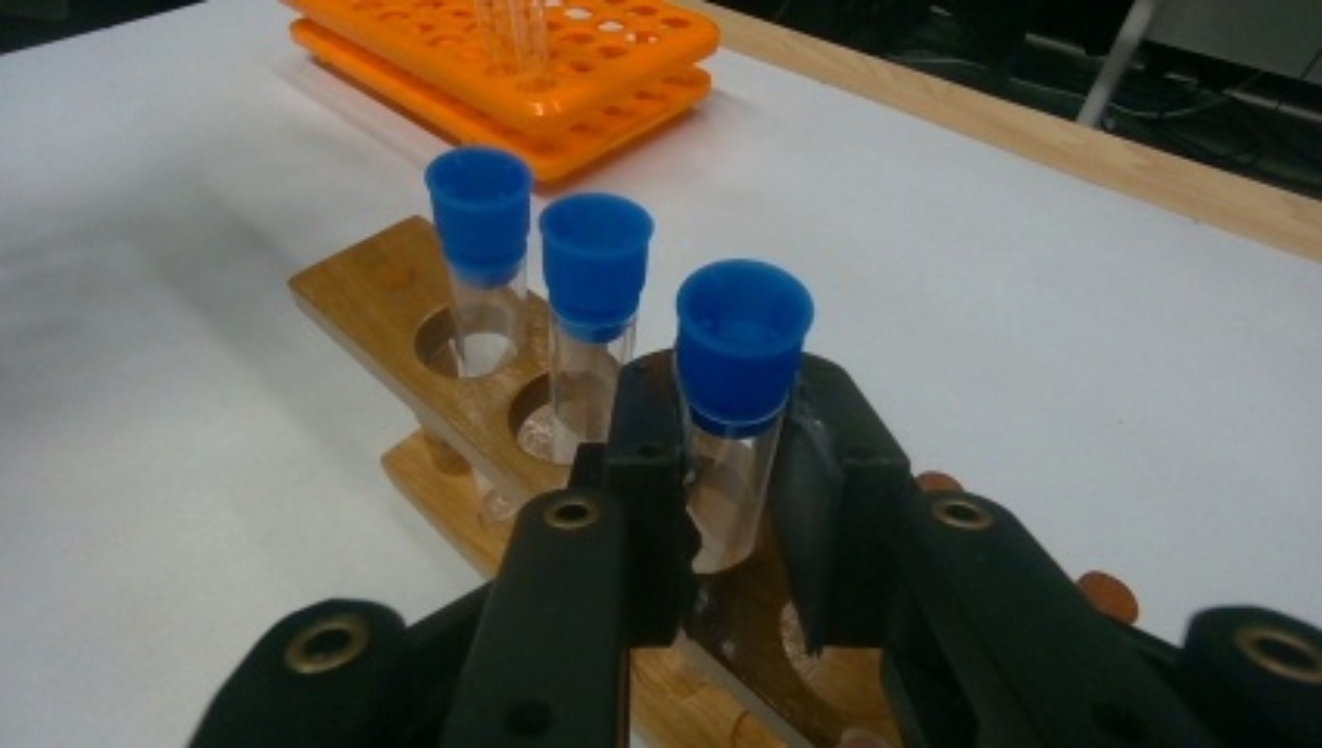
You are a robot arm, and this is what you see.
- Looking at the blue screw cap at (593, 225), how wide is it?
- 14 mm
